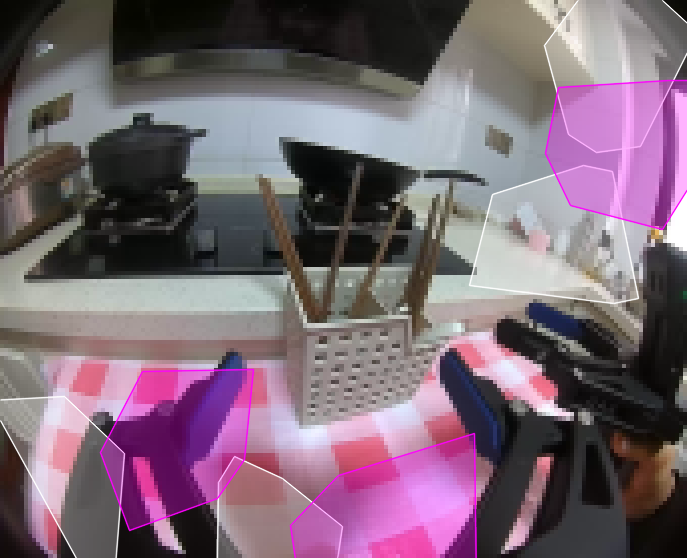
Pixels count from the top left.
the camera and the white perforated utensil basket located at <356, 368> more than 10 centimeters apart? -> Yes
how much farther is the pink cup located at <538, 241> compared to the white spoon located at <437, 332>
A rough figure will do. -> Approximately 51 centimeters
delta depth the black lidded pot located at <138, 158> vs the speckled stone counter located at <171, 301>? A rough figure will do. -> Approximately 6 centimeters
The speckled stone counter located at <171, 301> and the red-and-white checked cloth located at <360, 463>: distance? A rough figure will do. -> Approximately 26 centimeters
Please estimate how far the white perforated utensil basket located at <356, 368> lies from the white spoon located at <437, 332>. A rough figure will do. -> Approximately 9 centimeters
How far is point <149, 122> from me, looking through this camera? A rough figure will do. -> Approximately 34 centimeters
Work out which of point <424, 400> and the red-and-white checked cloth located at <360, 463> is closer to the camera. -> The red-and-white checked cloth located at <360, 463>
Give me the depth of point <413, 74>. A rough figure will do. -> Approximately 57 centimeters
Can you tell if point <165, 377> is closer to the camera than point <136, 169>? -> Yes
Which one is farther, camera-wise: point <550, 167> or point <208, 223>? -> Point <550, 167>
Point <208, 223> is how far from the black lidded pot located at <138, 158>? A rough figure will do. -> Approximately 19 centimeters
